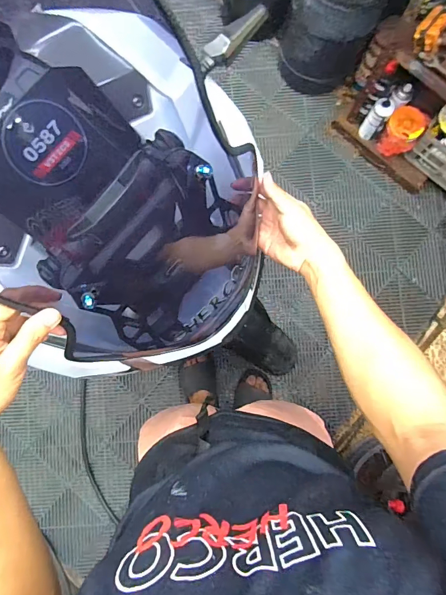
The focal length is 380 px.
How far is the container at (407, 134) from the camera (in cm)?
135.1
